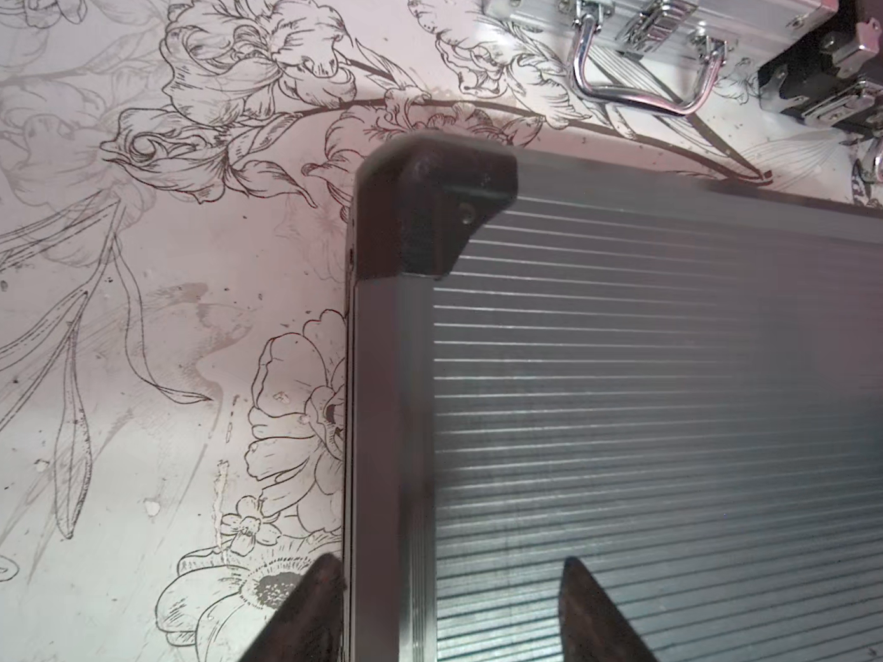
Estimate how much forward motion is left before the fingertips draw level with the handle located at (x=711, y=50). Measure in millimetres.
262 millimetres
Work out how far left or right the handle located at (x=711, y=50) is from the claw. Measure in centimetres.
Right by 16.8 centimetres
